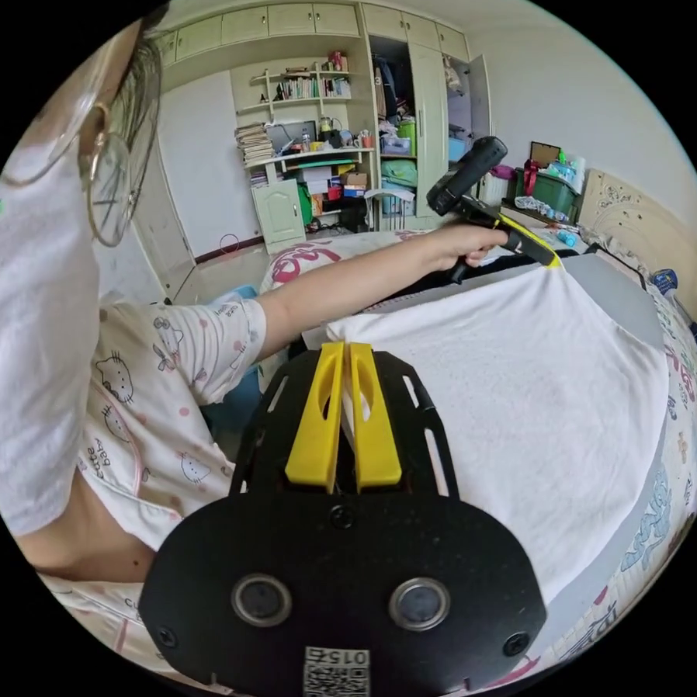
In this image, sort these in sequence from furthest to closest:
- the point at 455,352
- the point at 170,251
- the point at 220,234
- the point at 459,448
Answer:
the point at 220,234 > the point at 170,251 > the point at 455,352 > the point at 459,448

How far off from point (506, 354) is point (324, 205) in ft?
10.827

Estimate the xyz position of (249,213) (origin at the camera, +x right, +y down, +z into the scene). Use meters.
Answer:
(-1.488, -2.031, 2.772)

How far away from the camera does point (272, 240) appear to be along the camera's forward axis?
257.6 centimetres

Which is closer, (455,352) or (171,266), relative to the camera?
(455,352)

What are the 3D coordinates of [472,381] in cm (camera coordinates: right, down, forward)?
(17.5, 4.6, 28.2)

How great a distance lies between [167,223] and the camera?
1981mm

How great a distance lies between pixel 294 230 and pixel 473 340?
112.63 inches

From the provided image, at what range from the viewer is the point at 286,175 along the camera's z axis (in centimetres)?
220.7

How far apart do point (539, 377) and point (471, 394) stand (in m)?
0.132

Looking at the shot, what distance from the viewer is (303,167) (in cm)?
210.4

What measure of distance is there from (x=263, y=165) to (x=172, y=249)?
61.39 inches

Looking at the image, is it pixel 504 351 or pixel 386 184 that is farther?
pixel 386 184

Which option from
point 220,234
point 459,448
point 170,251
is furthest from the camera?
point 220,234

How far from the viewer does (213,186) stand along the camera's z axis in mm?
2300

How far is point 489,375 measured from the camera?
0.930 ft

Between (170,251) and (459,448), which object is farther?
(170,251)

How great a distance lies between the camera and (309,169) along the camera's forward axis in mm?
2289

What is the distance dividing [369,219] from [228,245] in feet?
7.335

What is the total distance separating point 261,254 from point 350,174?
1.600m

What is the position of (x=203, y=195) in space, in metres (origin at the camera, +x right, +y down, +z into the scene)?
(-2.089, -2.222, 2.317)

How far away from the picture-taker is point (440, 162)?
226.5cm

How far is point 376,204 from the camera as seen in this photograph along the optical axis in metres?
2.528
